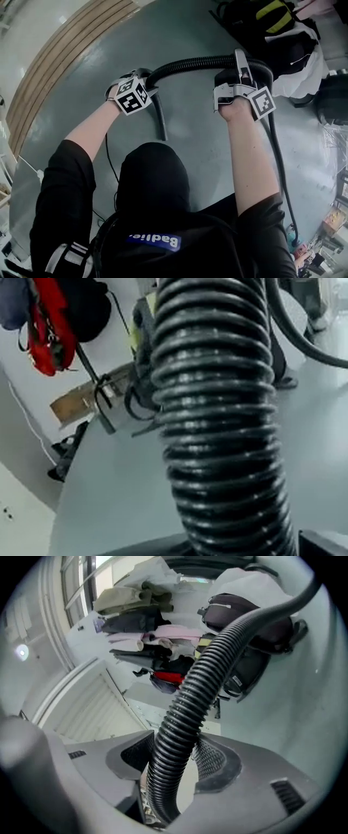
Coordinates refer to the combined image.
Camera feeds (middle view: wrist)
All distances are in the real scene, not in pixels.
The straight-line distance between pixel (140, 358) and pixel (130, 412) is 0.193 m.
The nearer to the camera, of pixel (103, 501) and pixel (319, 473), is pixel (319, 473).
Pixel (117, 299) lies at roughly 0.964 m from the camera.
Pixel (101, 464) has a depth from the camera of 0.693 m.
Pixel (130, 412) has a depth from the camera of 0.759 m.
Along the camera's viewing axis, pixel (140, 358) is 0.688 m out.
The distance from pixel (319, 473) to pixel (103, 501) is 0.548 m.
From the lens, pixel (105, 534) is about 0.447 m away.
